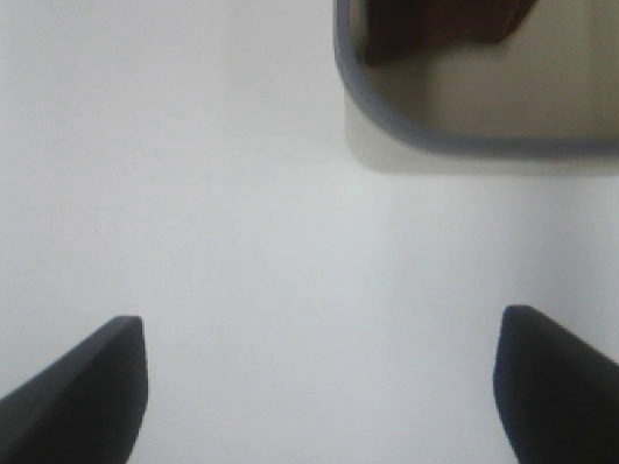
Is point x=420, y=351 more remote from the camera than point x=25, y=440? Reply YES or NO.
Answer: YES
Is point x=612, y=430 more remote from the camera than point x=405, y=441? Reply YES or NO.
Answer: NO
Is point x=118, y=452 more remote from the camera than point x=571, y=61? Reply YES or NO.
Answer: NO
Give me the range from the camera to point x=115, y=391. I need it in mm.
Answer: 105 mm, roughly.
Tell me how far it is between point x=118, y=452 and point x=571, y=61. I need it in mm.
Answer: Roughly 425 mm.
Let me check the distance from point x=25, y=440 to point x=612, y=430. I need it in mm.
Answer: That's roughly 77 mm.
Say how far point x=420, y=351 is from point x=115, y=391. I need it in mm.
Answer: Approximately 334 mm.
